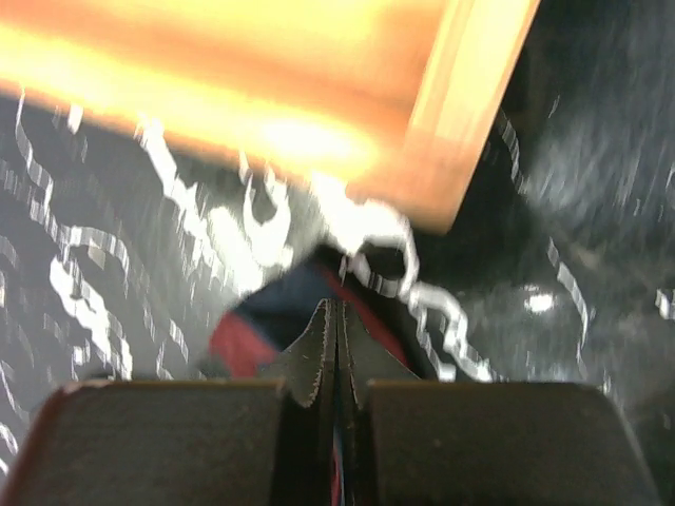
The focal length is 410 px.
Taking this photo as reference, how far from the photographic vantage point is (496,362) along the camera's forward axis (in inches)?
6.33

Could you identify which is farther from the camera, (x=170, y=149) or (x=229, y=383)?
(x=170, y=149)

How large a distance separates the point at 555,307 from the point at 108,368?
23.3cm

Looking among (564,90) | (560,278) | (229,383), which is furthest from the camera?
(560,278)

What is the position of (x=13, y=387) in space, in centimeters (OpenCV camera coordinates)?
(-22.0, 8.7, 27.3)

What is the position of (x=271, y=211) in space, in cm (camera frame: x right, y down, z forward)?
(-2.8, -1.8, 16.5)

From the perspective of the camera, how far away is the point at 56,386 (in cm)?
26.0

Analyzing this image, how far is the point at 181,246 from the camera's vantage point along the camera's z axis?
0.607 feet

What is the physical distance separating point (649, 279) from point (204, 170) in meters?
0.165

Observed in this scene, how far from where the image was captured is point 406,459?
30 millimetres

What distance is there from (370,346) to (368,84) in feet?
0.280

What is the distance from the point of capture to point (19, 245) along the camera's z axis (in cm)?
21.8

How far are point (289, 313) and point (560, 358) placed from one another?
10.6 cm

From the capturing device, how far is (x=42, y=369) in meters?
0.255

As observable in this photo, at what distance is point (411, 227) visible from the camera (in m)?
0.150

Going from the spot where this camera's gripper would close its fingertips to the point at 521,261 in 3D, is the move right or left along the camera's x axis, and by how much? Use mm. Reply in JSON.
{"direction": "right", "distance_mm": 64}

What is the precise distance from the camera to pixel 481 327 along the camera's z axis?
15.7 cm

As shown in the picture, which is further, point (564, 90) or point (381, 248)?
point (381, 248)

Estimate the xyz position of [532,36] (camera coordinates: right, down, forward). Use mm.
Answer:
(55, -64, 118)

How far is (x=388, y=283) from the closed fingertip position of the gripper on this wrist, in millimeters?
25

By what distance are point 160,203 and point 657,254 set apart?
0.188 metres

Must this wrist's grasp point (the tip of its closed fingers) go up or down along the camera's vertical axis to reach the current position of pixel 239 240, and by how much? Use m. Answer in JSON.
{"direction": "up", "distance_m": 0.026}

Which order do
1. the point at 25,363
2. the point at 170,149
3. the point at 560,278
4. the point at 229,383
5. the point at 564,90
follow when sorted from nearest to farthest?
1. the point at 229,383
2. the point at 564,90
3. the point at 560,278
4. the point at 170,149
5. the point at 25,363

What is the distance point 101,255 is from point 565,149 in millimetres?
205

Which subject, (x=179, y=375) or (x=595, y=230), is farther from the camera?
(x=179, y=375)

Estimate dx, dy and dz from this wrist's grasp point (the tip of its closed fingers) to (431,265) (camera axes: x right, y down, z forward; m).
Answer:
(0.035, -0.017, 0.004)

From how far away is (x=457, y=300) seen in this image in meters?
0.156
